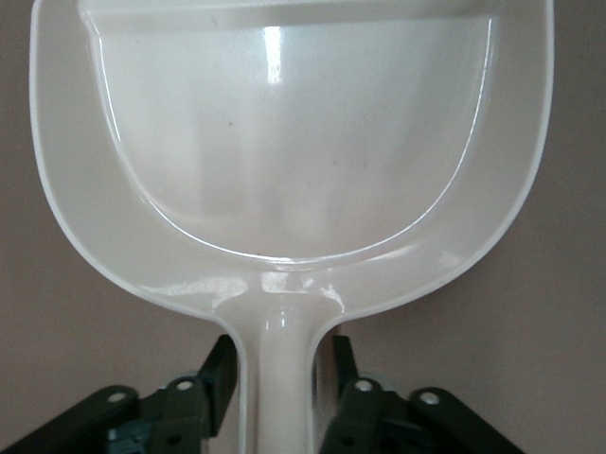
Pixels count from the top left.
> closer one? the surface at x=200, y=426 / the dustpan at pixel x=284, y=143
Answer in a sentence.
The surface at x=200, y=426 is the nearer one.
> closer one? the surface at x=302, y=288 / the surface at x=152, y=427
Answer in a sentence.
The surface at x=152, y=427 is the nearer one.
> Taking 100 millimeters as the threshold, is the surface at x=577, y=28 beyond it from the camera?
yep
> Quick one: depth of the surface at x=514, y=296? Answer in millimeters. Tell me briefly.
Approximately 198 millimeters.
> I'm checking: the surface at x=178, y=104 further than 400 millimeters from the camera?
nope
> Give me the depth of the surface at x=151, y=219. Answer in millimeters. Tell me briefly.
196 millimeters, roughly.
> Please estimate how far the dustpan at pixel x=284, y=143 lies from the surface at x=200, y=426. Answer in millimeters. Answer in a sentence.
It's about 151 millimeters.
